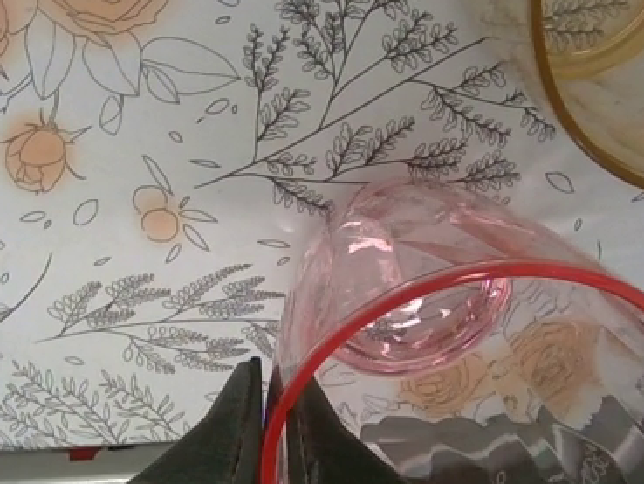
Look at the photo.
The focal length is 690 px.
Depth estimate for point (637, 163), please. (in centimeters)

About 11.9 cm.

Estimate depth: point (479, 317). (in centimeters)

I'd say 19.3 cm.

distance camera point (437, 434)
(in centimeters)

Estimated at 18.9 cm.

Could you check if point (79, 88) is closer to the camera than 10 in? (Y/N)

Y

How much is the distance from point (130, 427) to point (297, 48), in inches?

About 5.2 in.

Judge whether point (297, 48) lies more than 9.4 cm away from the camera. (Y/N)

Y

